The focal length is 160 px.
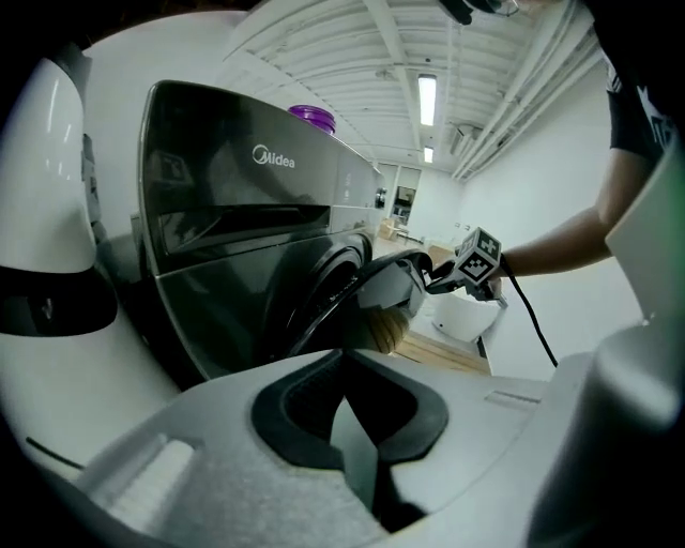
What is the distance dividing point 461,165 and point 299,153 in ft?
15.42

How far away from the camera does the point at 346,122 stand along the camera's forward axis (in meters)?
2.98

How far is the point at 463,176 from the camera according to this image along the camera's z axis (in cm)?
353.9

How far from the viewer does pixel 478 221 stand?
2391 mm

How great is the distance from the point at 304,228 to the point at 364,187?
0.581ft

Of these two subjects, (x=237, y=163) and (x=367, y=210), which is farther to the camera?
(x=367, y=210)

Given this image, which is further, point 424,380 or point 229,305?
point 229,305

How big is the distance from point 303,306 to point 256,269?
0.10 meters

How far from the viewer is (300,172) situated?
0.15m

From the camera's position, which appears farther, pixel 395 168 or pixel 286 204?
pixel 395 168

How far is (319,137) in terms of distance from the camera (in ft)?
0.49

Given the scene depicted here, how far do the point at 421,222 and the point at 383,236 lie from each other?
1.37 m

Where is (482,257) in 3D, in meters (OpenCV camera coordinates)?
(0.259, -0.027, 0.240)

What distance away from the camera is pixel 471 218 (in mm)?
2770

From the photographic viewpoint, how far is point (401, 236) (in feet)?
16.43

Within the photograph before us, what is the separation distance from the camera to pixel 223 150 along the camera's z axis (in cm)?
8.2

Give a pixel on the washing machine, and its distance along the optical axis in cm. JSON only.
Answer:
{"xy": [247, 203], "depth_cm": 11.7}

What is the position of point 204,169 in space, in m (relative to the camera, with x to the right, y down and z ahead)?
(-0.091, -0.069, 0.078)
